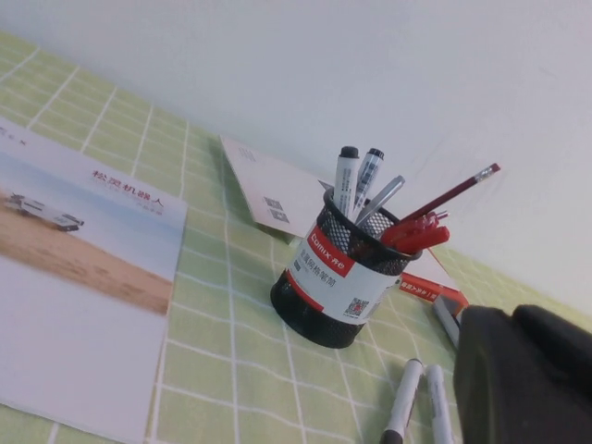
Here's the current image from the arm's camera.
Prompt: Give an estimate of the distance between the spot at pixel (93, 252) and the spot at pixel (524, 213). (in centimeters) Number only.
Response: 69.5

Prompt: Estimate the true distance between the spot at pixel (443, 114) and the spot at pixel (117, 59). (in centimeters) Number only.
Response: 44.0

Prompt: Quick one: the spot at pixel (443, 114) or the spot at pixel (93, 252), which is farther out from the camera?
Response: spot at pixel (443, 114)

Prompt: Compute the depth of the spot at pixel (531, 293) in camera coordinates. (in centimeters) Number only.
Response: 89.9

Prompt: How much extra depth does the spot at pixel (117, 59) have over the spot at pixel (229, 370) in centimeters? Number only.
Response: 34.9

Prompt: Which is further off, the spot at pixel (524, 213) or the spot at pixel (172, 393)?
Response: spot at pixel (524, 213)

